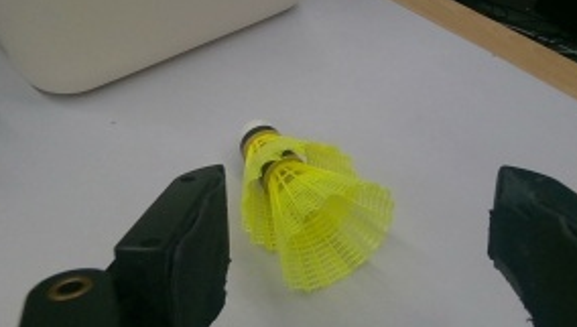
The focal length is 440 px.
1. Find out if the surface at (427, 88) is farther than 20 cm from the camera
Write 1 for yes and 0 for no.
1
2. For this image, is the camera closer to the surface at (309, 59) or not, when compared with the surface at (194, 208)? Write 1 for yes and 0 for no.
0
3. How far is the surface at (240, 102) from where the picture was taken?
31.8 cm.
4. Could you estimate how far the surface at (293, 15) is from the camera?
40.1 cm.
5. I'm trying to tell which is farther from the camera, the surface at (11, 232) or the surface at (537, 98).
The surface at (537, 98).
